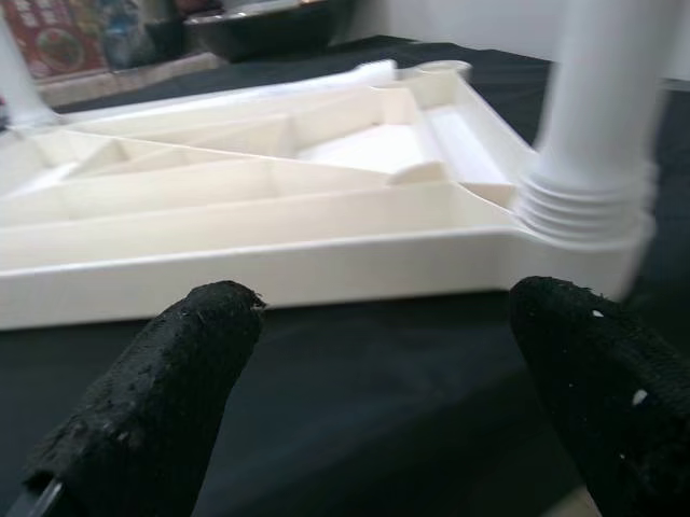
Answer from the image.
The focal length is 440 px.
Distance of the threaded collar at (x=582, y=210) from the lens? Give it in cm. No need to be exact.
13cm
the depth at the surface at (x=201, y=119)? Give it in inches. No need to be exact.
13in
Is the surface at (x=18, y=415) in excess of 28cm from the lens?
No
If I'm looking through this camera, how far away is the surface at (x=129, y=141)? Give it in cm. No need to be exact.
31cm
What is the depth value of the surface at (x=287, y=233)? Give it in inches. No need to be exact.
7in
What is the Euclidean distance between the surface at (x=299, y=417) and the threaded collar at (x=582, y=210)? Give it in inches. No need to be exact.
4in
